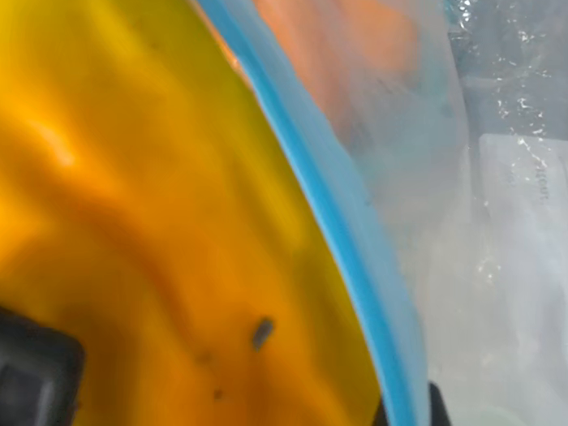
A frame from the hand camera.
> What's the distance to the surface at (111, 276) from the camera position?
The surface at (111, 276) sits about 9.6 cm away.
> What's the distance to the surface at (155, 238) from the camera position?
The surface at (155, 238) sits about 9.6 cm away.
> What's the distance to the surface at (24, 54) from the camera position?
The surface at (24, 54) sits about 8.6 cm away.
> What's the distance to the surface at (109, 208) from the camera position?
The surface at (109, 208) sits about 9.3 cm away.
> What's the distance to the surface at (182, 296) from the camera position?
The surface at (182, 296) sits about 9.9 cm away.
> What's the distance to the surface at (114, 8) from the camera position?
The surface at (114, 8) sits about 8.8 cm away.
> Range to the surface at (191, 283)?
Around 9.9 cm.
